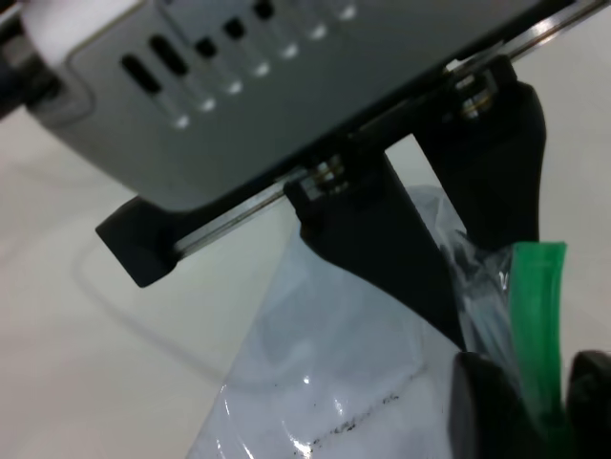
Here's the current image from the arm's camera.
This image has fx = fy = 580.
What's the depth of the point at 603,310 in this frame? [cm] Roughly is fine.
around 30 cm
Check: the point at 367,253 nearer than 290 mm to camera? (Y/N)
Y
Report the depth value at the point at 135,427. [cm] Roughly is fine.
around 31 cm
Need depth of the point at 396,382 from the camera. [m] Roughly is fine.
around 0.30 m
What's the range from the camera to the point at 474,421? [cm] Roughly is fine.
around 10 cm
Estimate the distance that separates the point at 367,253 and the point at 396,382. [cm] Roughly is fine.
around 18 cm
